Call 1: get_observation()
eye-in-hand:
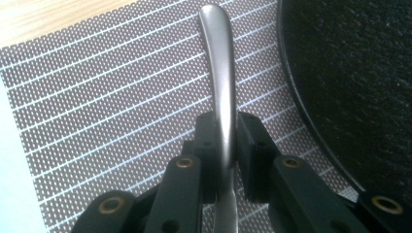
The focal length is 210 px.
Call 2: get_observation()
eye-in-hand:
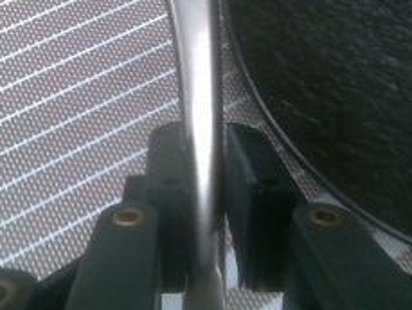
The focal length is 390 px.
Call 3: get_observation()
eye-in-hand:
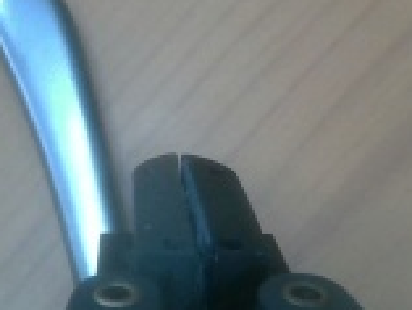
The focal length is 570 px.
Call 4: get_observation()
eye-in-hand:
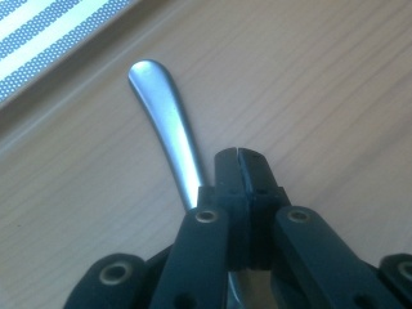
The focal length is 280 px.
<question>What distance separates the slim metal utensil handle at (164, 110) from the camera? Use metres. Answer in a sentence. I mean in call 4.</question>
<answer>The z-distance from the camera to the slim metal utensil handle at (164, 110) is 0.121 m.</answer>
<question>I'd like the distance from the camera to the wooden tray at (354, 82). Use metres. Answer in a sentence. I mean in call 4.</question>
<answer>The wooden tray at (354, 82) lies at roughly 0.125 m from the camera.</answer>
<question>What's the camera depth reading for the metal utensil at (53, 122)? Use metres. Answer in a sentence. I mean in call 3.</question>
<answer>The camera sees the metal utensil at (53, 122) at a depth of 0.115 m.</answer>
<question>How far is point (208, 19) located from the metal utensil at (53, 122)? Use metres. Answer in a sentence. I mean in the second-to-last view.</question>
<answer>The segment joining point (208, 19) and the metal utensil at (53, 122) has a length of 0.043 m.</answer>
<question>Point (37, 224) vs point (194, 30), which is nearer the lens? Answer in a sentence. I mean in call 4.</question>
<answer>Out of point (37, 224) and point (194, 30), closest to the camera is point (37, 224).</answer>
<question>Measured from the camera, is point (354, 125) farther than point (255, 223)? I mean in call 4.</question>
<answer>yes</answer>
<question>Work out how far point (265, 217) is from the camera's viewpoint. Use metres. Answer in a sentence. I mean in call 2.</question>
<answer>The depth of point (265, 217) is 0.076 m.</answer>
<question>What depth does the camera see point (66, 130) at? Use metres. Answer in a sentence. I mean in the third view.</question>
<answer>Looking through the camera, point (66, 130) is about 0.113 m away.</answer>
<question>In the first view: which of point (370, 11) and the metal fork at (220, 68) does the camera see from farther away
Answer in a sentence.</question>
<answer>Of point (370, 11) and the metal fork at (220, 68), the more distant from the viewpoint is point (370, 11).</answer>
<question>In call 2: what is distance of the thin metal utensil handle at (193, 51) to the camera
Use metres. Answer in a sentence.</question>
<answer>The distance from the camera to the thin metal utensil handle at (193, 51) is 0.093 m.</answer>
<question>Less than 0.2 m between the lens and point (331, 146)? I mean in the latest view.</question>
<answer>yes</answer>
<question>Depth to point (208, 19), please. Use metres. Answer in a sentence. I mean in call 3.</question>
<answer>Relative to the camera, point (208, 19) sits at a depth of 0.132 m.</answer>
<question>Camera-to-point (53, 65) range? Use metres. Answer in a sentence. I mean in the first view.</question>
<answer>Point (53, 65) has a depth from the camera of 0.115 m.</answer>
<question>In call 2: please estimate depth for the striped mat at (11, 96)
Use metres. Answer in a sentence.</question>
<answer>The striped mat at (11, 96) appears at a camera distance of 0.150 m.</answer>
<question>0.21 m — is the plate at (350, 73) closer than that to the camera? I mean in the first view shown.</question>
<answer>yes</answer>
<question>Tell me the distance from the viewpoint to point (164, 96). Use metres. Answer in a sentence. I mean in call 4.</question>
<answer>Looking through the camera, point (164, 96) is about 0.123 m away.</answer>
